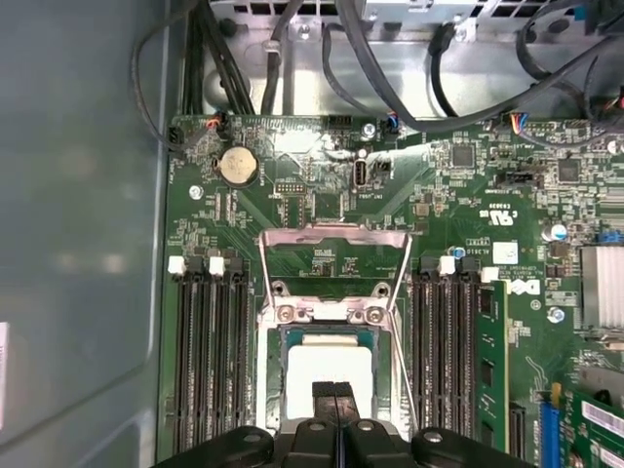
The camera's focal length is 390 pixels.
viewer distance to the cpu near (x=327, y=366) - 196 mm.
camera-nearest of the socket near (x=302, y=310) and the spot at pixel (x=113, y=403) - The spot at pixel (x=113, y=403).
distance from the cpu near (x=327, y=366) to the spot at pixel (x=394, y=286) - 54 mm.
depth at the spot at pixel (x=557, y=196) - 210 mm.
